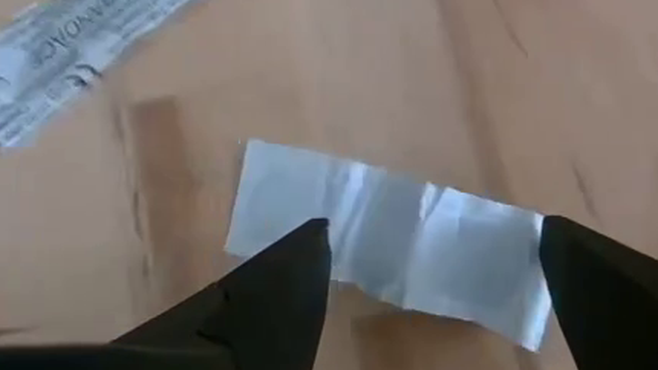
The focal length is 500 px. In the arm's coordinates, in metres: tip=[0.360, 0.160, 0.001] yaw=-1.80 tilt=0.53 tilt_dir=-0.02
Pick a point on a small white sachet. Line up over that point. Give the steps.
Small white sachet: at (387, 242)
Where the gripper would land: (446, 234)
Gap right in the image: about -0.014 m
Gap up in the image: about -0.002 m
Image right, in the arm's axes = (cos(yaw), sin(yaw)) = (cos(-1.80), sin(-1.80)) = (-0.227, -0.974)
Image up, in the arm's axes = (-sin(yaw), cos(yaw)) = (0.974, -0.227)
Move = gap right * image right + gap up * image up = -0.014 * (-0.227, -0.974) + (-0.002) * (0.974, -0.227) = (0.001, 0.014) m
Target = tip + move = (0.360, 0.160) + (0.001, 0.014) = (0.361, 0.174) m
Length of the move = sqrt(0.001^2 + 0.014^2) = 0.014 m
Lined up before moving (within 0.02 m)? 0.014 < 0.02, so yes
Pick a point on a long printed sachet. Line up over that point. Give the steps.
Long printed sachet: at (104, 12)
Where the gripper would land: (446, 234)
Gap right in the image: about -0.088 m
Gap up in the image: about 0.055 m
Image right, in the arm's axes = (cos(yaw), sin(yaw)) = (cos(-1.80), sin(-1.80)) = (-0.227, -0.974)
Image up, in the arm's axes = (-sin(yaw), cos(yaw)) = (0.974, -0.227)
Move = gap right * image right + gap up * image up = -0.088 * (-0.227, -0.974) + 0.055 * (0.974, -0.227) = (0.074, 0.073) m
Target = tip + move = (0.360, 0.160) + (0.074, 0.073) = (0.434, 0.233) m
Length of the move = sqrt(0.074^2 + 0.073^2) = 0.104 m
Lined up before moving (within 0.02 m)? 0.104 >= 0.02, so no
